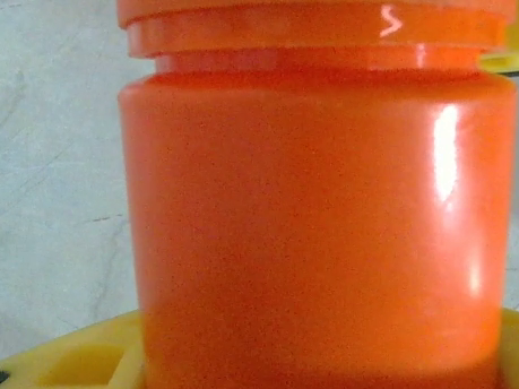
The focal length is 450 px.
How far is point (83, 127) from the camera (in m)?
0.302
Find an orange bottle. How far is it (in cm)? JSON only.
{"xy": [319, 134], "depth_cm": 4.8}
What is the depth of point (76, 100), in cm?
31.1
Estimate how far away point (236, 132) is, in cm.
4.9
